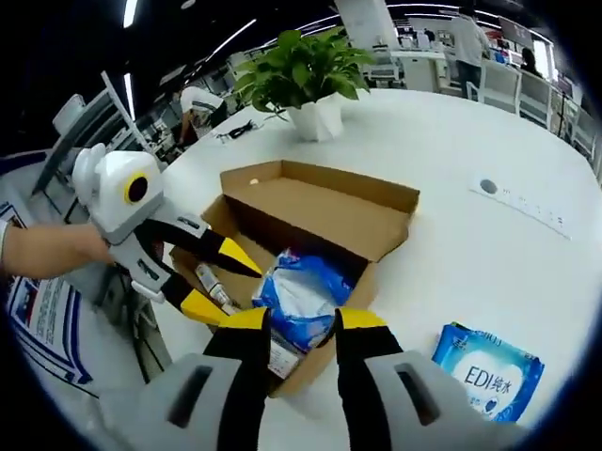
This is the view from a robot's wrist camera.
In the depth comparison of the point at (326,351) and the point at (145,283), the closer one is the point at (145,283).
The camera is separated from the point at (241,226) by 38.9 cm.
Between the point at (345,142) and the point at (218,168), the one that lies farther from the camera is the point at (218,168).
